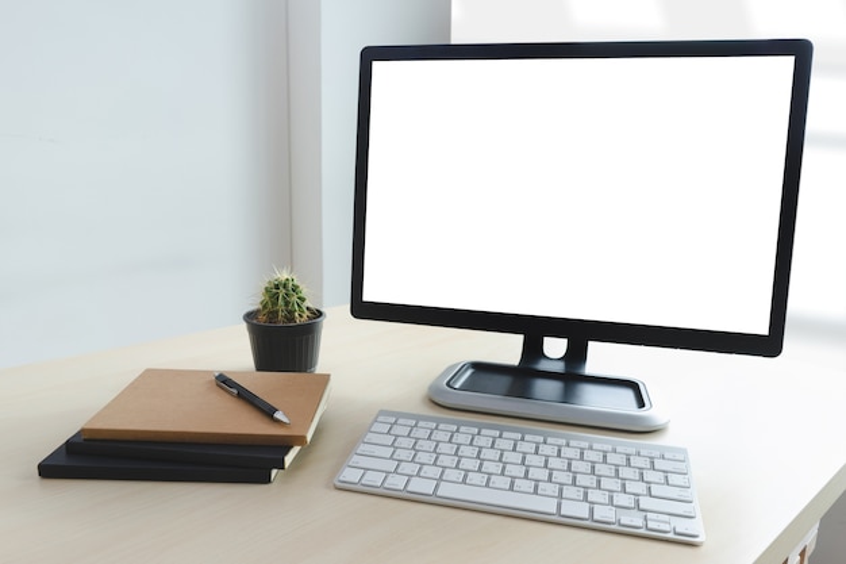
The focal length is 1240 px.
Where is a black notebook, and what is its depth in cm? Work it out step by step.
Pixel: (146, 470)
Endpoints: (38, 464), (273, 478)
Size in the image = sqrt((273 - 38)**2 + (478 - 464)**2) = 235 px
Actual size ~ 18.4 cm
Depth = focal length * actual size / size in the image = 1240 * 18.4 / 235 = 97.1 cm
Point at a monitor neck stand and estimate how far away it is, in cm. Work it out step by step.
Pixel: (548, 391)
Endpoints: (439, 378), (666, 418)
Size in the image = sqrt((666 - 439)**2 + (418 - 378)**2) = 230 px
Actual size ~ 21.3 cm
Depth = focal length * actual size / size in the image = 1240 * 21.3 / 230 = 114.8 cm
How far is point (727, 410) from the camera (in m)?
1.144
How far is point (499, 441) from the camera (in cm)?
102.4
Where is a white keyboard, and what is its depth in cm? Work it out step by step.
Pixel: (530, 474)
Endpoints: (354, 449), (698, 501)
Size in the image = sqrt((698 - 354)**2 + (501 - 449)**2) = 348 px
Actual size ~ 27.2 cm
Depth = focal length * actual size / size in the image = 1240 * 27.2 / 348 = 96.9 cm
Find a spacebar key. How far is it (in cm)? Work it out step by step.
Pixel: (498, 498)
Endpoints: (438, 488), (557, 507)
Size in the image = sqrt((557 - 438)**2 + (507 - 488)**2) = 121 px
Actual size ~ 9.1 cm
Depth = focal length * actual size / size in the image = 1240 * 9.1 / 121 = 93.3 cm
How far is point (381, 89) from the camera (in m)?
1.173
